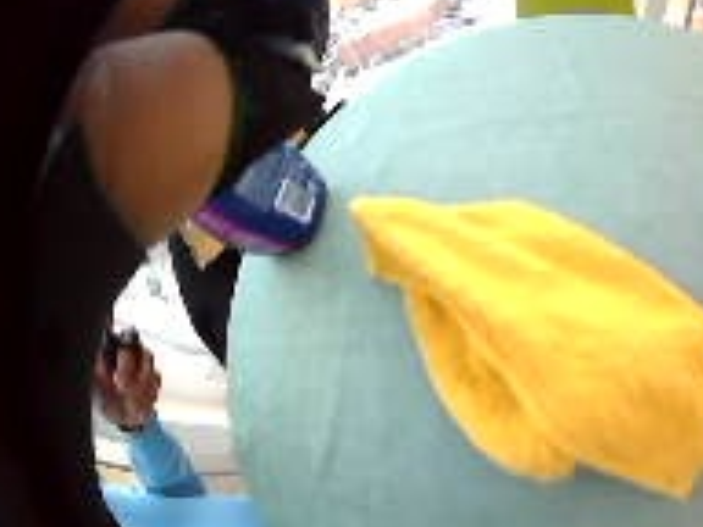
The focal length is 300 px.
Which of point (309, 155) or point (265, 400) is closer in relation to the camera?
point (265, 400)

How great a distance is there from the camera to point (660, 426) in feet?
0.208

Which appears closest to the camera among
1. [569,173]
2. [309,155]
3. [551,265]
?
[551,265]

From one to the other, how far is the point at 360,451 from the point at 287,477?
0.095 metres

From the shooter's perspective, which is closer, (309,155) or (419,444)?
(419,444)

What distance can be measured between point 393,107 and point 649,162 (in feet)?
0.968

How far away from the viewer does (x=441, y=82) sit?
324mm

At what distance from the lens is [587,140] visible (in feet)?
0.582

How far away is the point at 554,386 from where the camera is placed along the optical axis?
9.5 cm

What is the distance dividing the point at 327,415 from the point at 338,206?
0.632 feet

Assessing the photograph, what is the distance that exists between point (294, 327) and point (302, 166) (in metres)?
0.154

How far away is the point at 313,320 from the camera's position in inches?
10.46

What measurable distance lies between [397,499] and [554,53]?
0.471 meters

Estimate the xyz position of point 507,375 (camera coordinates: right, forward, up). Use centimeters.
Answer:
(6.8, 11.9, -5.3)

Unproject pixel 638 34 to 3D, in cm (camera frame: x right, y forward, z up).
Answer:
(32.0, 18.7, 33.1)

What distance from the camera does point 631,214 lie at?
0.445 feet

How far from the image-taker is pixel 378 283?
9.28 inches

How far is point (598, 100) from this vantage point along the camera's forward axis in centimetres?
18.7

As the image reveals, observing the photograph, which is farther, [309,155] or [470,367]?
[309,155]

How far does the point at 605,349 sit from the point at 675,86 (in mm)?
319

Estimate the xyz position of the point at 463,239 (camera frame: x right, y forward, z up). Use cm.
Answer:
(6.4, 16.6, 1.4)

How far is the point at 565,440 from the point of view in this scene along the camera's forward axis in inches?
3.40

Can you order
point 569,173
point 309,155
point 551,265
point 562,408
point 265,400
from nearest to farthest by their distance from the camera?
point 562,408, point 551,265, point 569,173, point 265,400, point 309,155
